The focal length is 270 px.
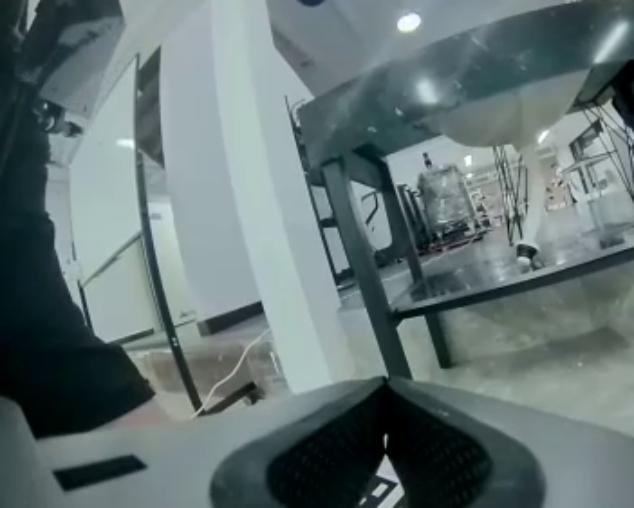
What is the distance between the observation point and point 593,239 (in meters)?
0.439

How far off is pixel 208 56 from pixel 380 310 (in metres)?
2.139

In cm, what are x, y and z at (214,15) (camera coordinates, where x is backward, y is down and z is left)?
(-117.7, -122.7, 62.2)

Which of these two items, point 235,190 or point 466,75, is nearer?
point 466,75

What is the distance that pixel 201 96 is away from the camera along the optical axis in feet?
5.809

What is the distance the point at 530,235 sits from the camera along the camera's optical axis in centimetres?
47.7

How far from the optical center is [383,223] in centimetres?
332.6

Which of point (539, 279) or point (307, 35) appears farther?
point (307, 35)

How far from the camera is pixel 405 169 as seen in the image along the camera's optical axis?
16.684 ft

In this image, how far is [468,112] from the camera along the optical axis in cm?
44.2

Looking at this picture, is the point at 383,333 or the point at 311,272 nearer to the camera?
the point at 383,333

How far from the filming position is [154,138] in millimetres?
2797

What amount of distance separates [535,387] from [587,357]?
195 mm

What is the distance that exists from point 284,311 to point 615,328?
3.862 ft

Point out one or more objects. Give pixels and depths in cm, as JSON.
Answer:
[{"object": "black-framed table", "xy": [535, 84], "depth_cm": 32.3}]

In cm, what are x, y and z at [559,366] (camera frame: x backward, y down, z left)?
(-54.2, 33.6, -65.4)

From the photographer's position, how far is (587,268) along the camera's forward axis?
0.354 meters

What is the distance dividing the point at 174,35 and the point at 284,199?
2022 mm
